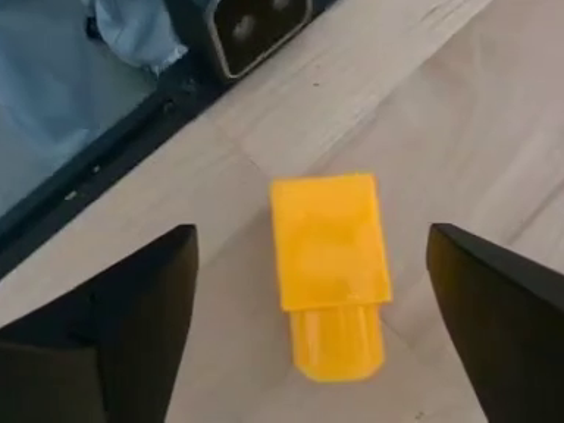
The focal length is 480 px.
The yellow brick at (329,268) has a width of 3.1cm.
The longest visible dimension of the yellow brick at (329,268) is 5.6cm.
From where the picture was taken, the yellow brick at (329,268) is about 13.3cm away.
